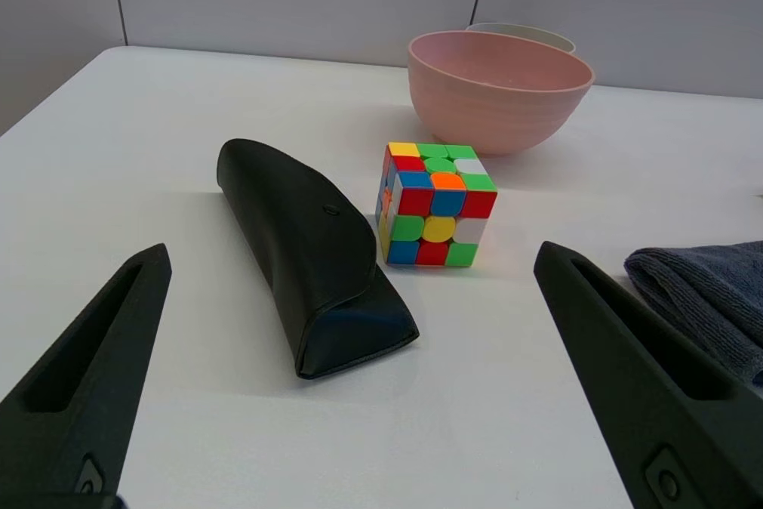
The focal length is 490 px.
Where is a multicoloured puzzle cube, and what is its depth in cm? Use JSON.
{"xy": [438, 191], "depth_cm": 26.4}
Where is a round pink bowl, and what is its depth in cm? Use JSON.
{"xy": [521, 76], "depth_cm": 45.0}
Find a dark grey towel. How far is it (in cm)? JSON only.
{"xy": [719, 288], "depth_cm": 25.0}
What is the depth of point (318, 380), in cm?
23.2
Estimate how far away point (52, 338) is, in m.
0.241
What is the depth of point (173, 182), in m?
0.356
